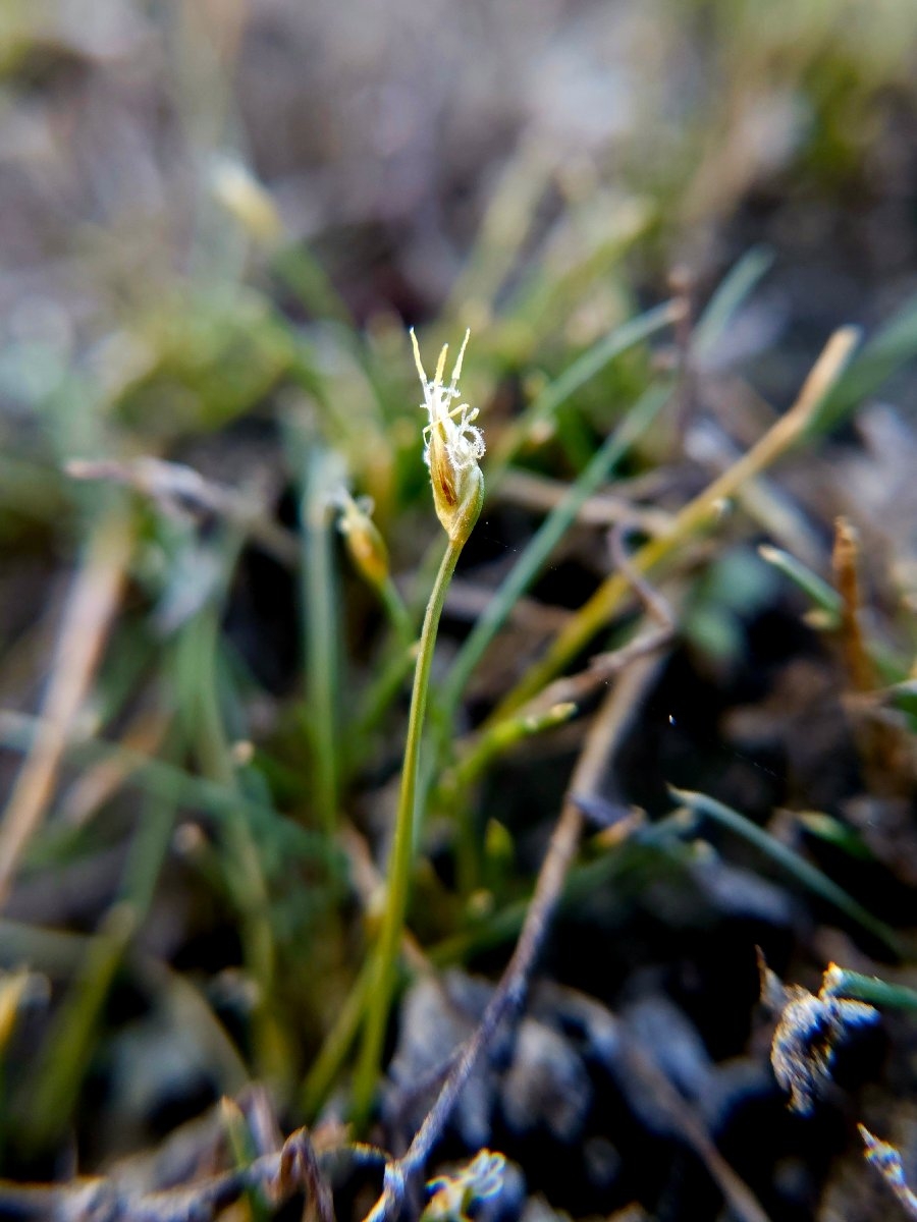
> How far into the scene is the brown twig near (194, 497), counting from the camera?
(A) 0.140 meters
(B) 0.044 meters
(C) 0.065 meters
(D) 0.095 meters
(C)
> Find the distance between the small white flower part near (450, 440) and the camera.
(A) 0.017 meters
(B) 0.036 meters
(C) 0.156 meters
(D) 0.075 meters
(B)
> Next: pixel (802, 130) or the slender green stem near (402, 847), which is closer to the camera?
(A) the slender green stem near (402, 847)
(B) pixel (802, 130)
(A)
> camera to the sedge plant near (457, 525) distance pls
(A) 0.025 meters
(B) 0.037 meters
(B)
> Checking: how far is pixel (637, 959) from my camera right now?
(A) 0.055 meters
(B) 0.029 meters
(A)
> I'd like the distance from the camera to pixel (658, 748).
(A) 0.146 meters
(B) 0.094 meters
(C) 0.061 meters
(C)
